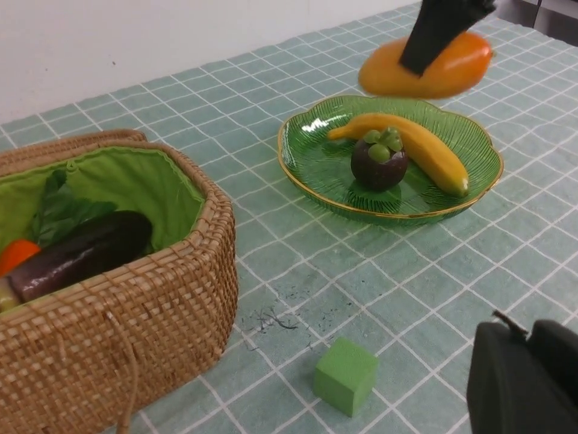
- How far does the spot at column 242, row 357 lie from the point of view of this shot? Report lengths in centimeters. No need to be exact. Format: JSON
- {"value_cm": 43}
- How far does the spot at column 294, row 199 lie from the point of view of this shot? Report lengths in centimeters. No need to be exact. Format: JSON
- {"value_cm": 60}
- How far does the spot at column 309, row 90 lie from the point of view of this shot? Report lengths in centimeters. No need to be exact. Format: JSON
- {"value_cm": 80}
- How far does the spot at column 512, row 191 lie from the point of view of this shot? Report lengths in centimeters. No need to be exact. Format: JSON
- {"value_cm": 61}
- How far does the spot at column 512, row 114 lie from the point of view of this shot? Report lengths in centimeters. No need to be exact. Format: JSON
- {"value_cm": 75}
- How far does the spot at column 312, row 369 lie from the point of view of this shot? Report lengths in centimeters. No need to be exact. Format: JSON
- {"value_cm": 43}
